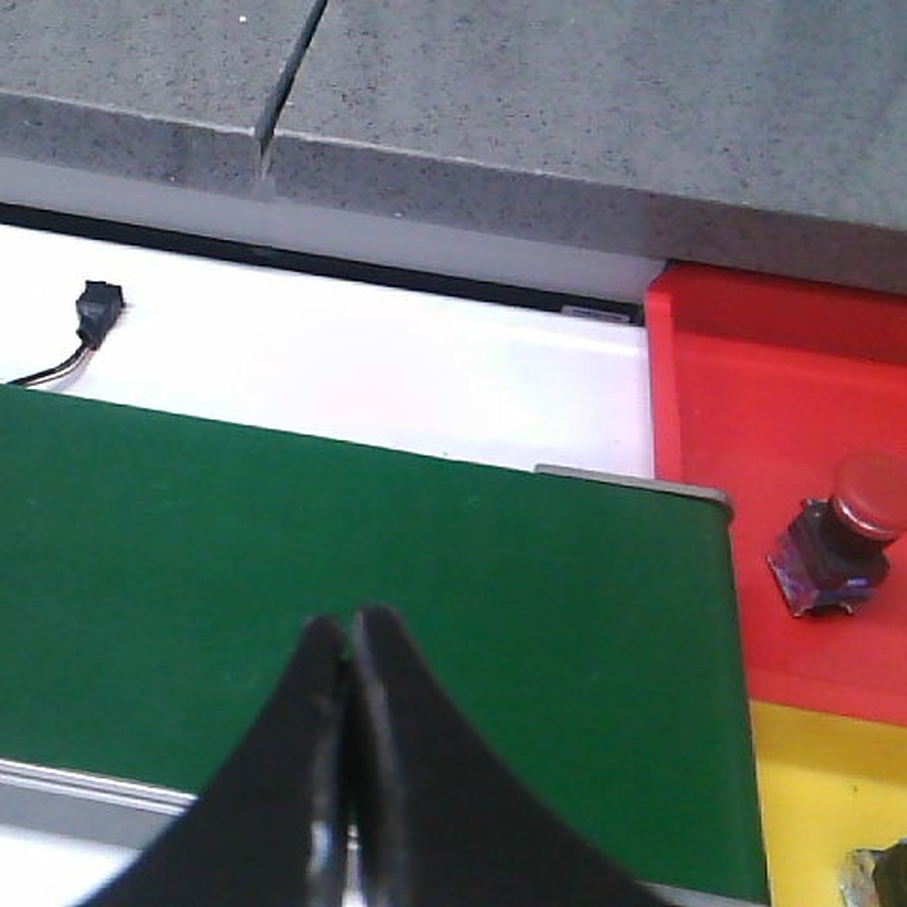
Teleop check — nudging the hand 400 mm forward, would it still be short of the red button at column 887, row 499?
nope
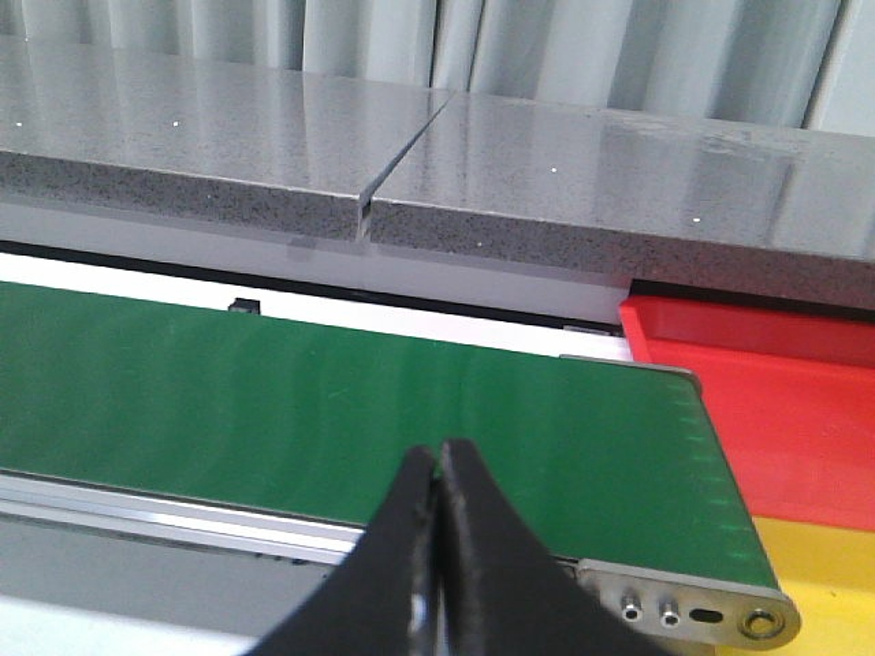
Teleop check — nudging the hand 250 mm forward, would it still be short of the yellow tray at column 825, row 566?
nope
